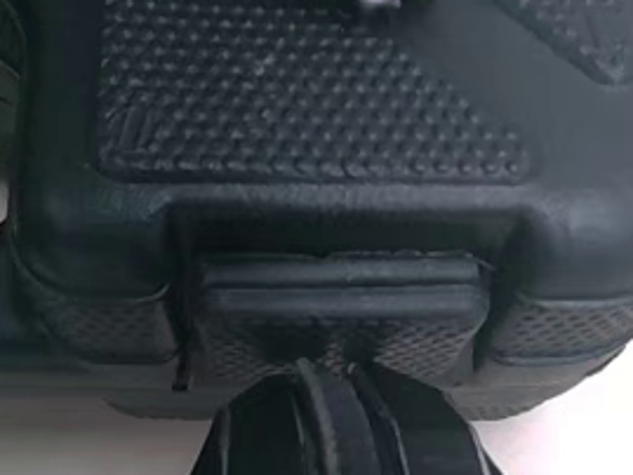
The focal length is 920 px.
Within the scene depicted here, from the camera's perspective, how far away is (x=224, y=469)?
7.0 centimetres

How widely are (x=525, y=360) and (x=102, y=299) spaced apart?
43 mm

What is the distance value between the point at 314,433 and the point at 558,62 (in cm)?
4.1

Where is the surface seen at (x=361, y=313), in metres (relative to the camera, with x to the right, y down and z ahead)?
(0.004, 0.007, 0.084)

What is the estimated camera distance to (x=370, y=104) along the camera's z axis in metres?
0.083

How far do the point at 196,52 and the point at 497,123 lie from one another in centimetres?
2.7

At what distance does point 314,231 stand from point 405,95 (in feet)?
0.048

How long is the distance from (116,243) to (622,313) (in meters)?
0.048

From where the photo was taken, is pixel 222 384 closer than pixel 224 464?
No

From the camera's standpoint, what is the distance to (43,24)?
0.279ft

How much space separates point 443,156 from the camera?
8.2 cm

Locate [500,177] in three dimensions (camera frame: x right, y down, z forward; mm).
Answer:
(16, -5, 82)

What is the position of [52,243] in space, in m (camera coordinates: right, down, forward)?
(-0.023, 0.001, 0.079)

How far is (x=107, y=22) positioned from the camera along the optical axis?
0.084 meters

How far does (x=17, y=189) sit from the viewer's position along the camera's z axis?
80 mm

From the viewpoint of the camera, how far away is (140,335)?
0.088 metres

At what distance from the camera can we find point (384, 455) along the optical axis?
0.071 meters

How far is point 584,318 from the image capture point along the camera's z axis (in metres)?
0.089

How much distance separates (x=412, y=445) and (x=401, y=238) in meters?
0.020
